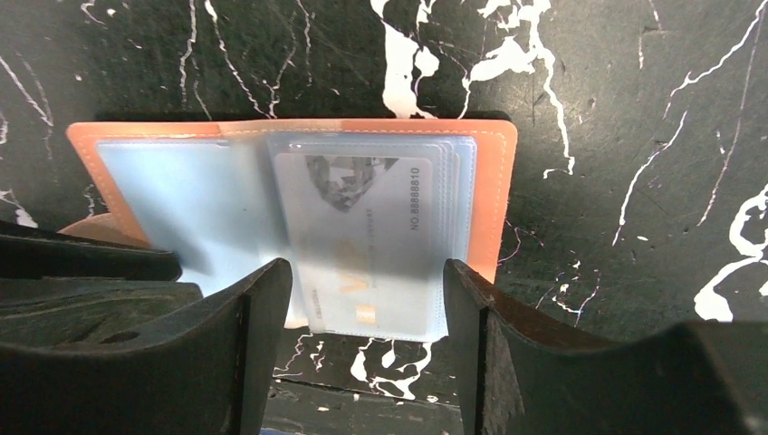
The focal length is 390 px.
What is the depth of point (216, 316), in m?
0.088
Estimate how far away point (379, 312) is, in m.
0.170
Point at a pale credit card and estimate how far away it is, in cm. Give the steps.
Location: (359, 208)
Opposite edges: (291, 247), (433, 242)
Span in pixels = √((433 - 291)² + (247 - 242)²) = 142 px
Physical span ≈ 5.6 cm
Distance = focal length × physical span / span in pixels = 390 × 5.6 / 142 = 15.4 cm
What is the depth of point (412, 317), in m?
0.171
